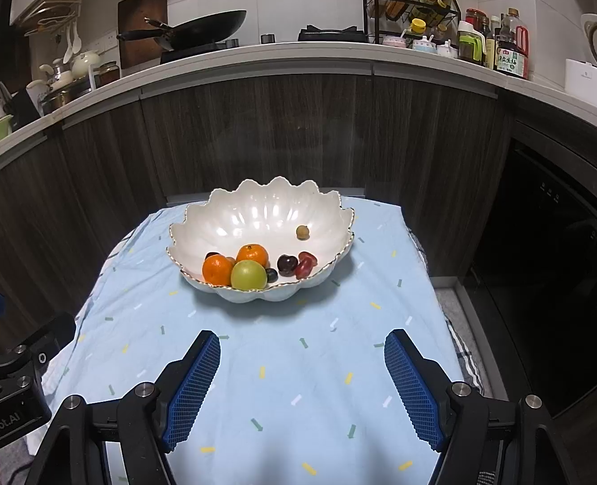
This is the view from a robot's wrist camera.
- estimated depth of point column 222, row 196: 498 millimetres
- camera-nearest of point column 311, row 144 and point column 112, row 227: point column 311, row 144
- camera range to point column 328, row 405: 245 millimetres
- distance camera to point column 112, row 305: 356 millimetres
- dist point column 112, row 305 to point column 311, row 144: 563 millimetres
- range to point column 528, row 314: 511 millimetres
- sensor-to-point column 208, row 138 distance: 657 millimetres
